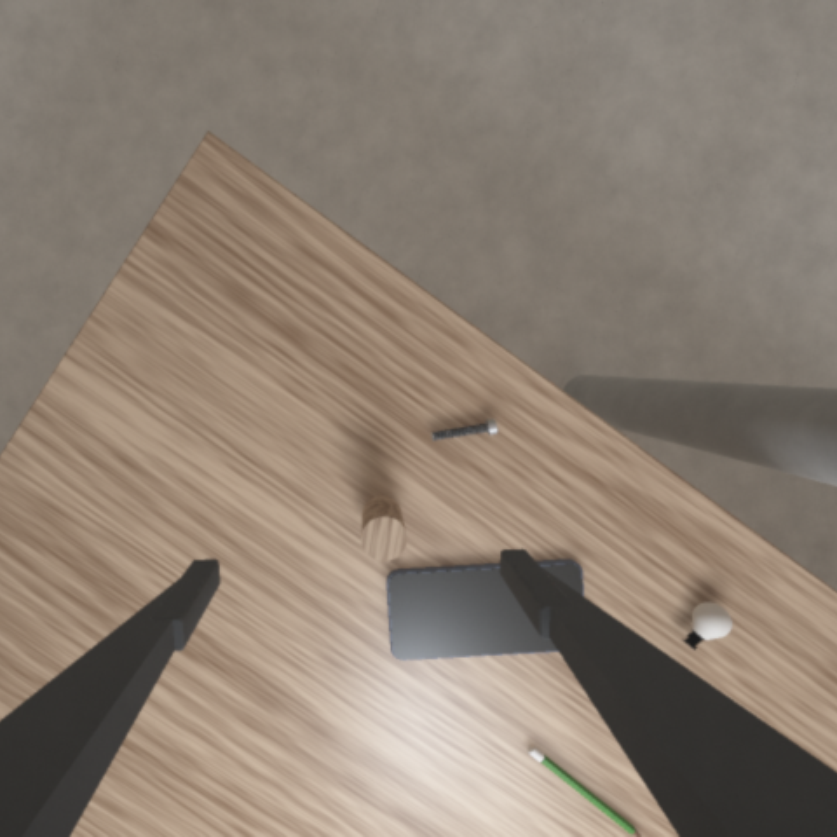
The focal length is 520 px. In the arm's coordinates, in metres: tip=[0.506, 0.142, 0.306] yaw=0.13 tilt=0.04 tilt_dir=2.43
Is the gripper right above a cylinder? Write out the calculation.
Cylinder: at (382, 529)
Spot straight below the gripper: (364, 448)
Gap right in the picture ≈ 0.012 m
Gap up in the picture ≈ -0.049 m
Picture right, in the arm's axes = (cos(yaw), sin(yaw)) = (cos(0.13), sin(0.13)) = (0.992, 0.130)
Picture up, in the arm's axes = (-sin(yaw), cos(yaw)) = (-0.130, 0.992)
Move = gap right × picture right + gap up × picture up = 0.012 × (0.992, 0.130) + (-0.049) × (-0.130, 0.992) = (0.018, -0.047) m
New position = tip + move = (0.506, 0.142) + (0.018, -0.047) = (0.524, 0.095) m
Distance to move = √(0.018² + (-0.047)²) = 0.050 m
Lined up (within 0.02 m)? 0.050 ≥ 0.02, so no
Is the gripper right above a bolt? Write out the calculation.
Bolt: at (466, 431)
Spot straight below the gripper: (364, 448)
Gap right in the picture ≈ 0.080 m
Gap up in the picture ≈ 0.013 m
Picture right, in the arm's axes = (cos(yaw), sin(yaw)) = (cos(0.13), sin(0.13)) = (0.992, 0.130)
Picture up, in the arm's axes = (-sin(yaw), cos(yaw)) = (-0.130, 0.992)
Move = gap right × picture right + gap up × picture up = 0.080 × (0.992, 0.130) + 0.013 × (-0.130, 0.992) = (0.078, 0.023) m
New position = tip + move = (0.506, 0.142) + (0.078, 0.023) = (0.584, 0.165) m
Distance to move = √(0.078² + 0.023²) = 0.081 m
Lined up (within 0.02 m)? 0.081 ≥ 0.02, so no
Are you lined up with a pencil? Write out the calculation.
Pencil: at (583, 790)
Spot straight below the gripper: (364, 448)
Gap right in the picture ≈ 0.176 m
Gap up in the picture ≈ -0.295 m
Picture right, in the arm's axes = (cos(yaw), sin(yaw)) = (cos(0.13), sin(0.13)) = (0.992, 0.130)
Picture up, in the arm's axes = (-sin(yaw), cos(yaw)) = (-0.130, 0.992)
Move = gap right × picture right + gap up × picture up = 0.176 × (0.992, 0.130) + (-0.295) × (-0.130, 0.992) = (0.213, -0.270) m
New position = tip + move = (0.506, 0.142) + (0.213, -0.270) = (0.719, -0.128) m
Distance to move = √(0.213² + (-0.270)²) = 0.344 m
Lined up (within 0.02 m)? 0.344 ≥ 0.02, so no
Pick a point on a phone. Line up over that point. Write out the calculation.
Phone: at (464, 611)
Spot straight below the gripper: (364, 448)
Gap right in the picture ≈ 0.077 m
Gap up in the picture ≈ -0.134 m
Picture right, in the arm's axes = (cos(yaw), sin(yaw)) = (cos(0.13), sin(0.13)) = (0.992, 0.130)
Picture up, in the arm's axes = (-sin(yaw), cos(yaw)) = (-0.130, 0.992)
Move = gap right × picture right + gap up × picture up = 0.077 × (0.992, 0.130) + (-0.134) × (-0.130, 0.992) = (0.094, -0.123) m
New position = tip + move = (0.506, 0.142) + (0.094, -0.123) = (0.600, 0.019) m
Distance to move = √(0.094² + (-0.123)²) = 0.155 m
Lined up before the move (within 0.02 m)? 0.155 ≥ 0.02, so no
